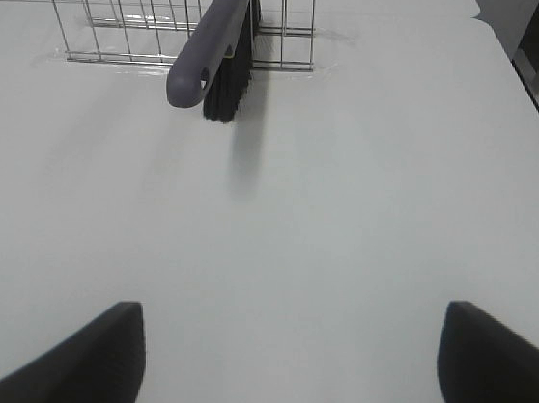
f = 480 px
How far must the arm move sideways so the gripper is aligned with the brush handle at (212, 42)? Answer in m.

left: 0.058 metres

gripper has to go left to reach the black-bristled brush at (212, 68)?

yes

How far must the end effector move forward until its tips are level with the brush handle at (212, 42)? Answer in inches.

12.3 inches

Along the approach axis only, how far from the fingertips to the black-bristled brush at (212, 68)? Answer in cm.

29.6 centimetres

